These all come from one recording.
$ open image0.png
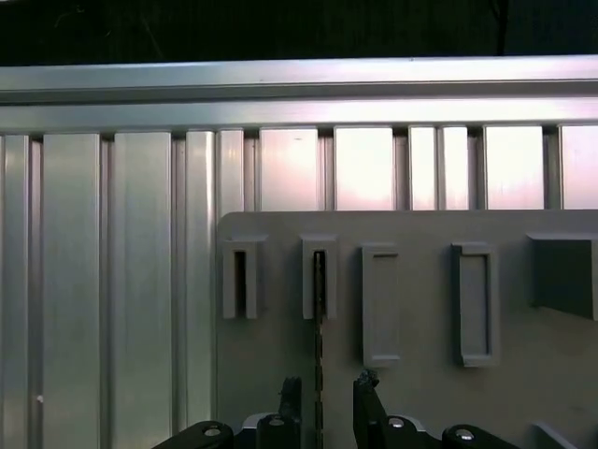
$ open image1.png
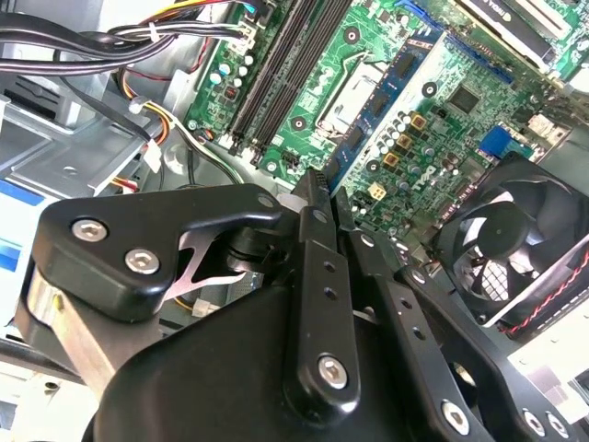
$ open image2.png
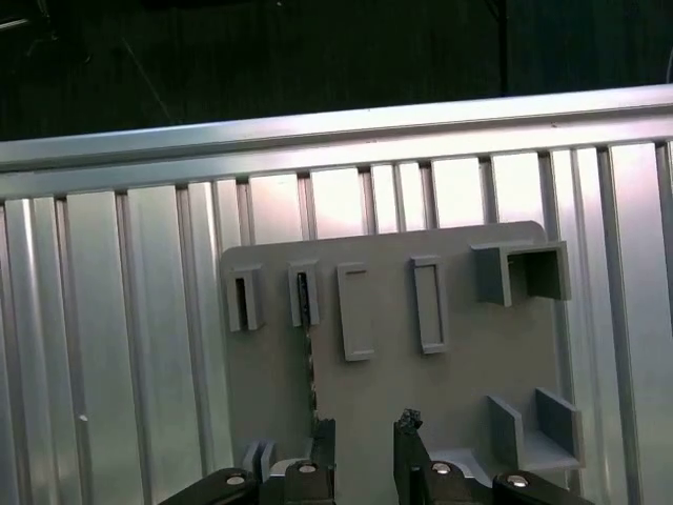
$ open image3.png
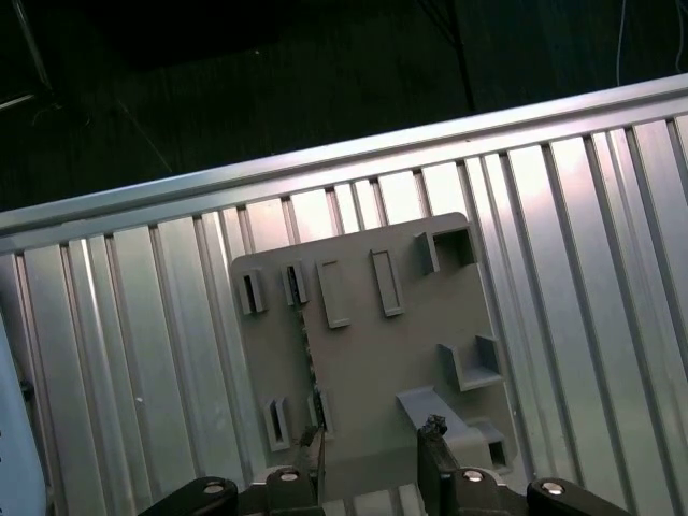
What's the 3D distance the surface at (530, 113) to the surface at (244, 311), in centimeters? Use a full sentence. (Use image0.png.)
A string stretched from the surface at (530, 113) to the surface at (244, 311) would measure 18.0 cm.

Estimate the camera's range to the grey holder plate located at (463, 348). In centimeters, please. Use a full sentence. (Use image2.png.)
The distance between the lens and the grey holder plate located at (463, 348) is 26.5 cm.

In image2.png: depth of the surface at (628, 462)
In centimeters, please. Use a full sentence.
The z-distance from the camera to the surface at (628, 462) is 27.2 cm.

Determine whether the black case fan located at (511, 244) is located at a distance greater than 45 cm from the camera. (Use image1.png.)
No.

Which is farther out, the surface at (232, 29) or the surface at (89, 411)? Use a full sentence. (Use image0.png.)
Ranking the surface at (232, 29) and the surface at (89, 411) by depth, the farther comes out as the surface at (232, 29).

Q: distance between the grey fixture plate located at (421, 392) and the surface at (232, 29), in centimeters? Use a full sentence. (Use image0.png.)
Measured in 3D, the distance from the grey fixture plate located at (421, 392) to the surface at (232, 29) is 105.0 cm.

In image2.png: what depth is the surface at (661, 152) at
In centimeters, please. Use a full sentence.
Along the camera's viewing axis, the surface at (661, 152) is 27.7 cm out.

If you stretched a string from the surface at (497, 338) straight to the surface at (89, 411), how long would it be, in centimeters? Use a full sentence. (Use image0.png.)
The vector from the surface at (497, 338) to the surface at (89, 411) has a length of 21.4 cm.

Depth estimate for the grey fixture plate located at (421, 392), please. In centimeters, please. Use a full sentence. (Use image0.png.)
From where the picture was taken, the grey fixture plate located at (421, 392) is about 18.7 cm away.

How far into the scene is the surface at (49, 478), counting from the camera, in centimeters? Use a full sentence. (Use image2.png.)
The camera is separated from the surface at (49, 478) by 26.7 cm.

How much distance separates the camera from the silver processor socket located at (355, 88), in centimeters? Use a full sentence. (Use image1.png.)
The image puts the silver processor socket located at (355, 88) at a depth of 27.8 cm.

